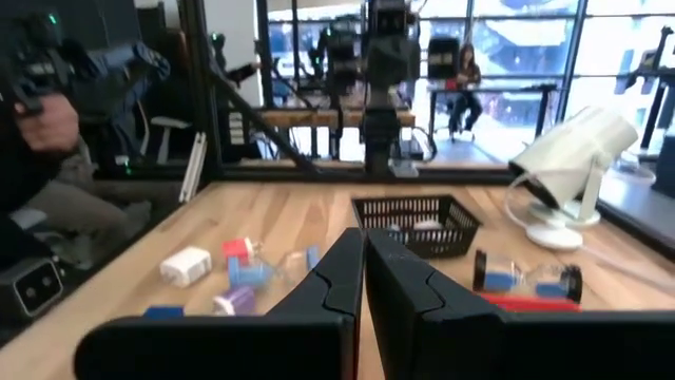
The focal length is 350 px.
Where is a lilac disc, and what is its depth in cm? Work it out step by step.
Position in the image: (235, 302)
Opposite edges: (214, 300), (254, 300)
Span in pixels = 254 - 214 = 40 px
Actual span ≈ 3.9 cm
Depth = focal length · actual span / span in pixels = 350 · 3.9 / 40 = 34.1 cm
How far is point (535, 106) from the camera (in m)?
4.096
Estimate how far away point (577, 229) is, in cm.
52.0
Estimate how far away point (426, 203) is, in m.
0.522
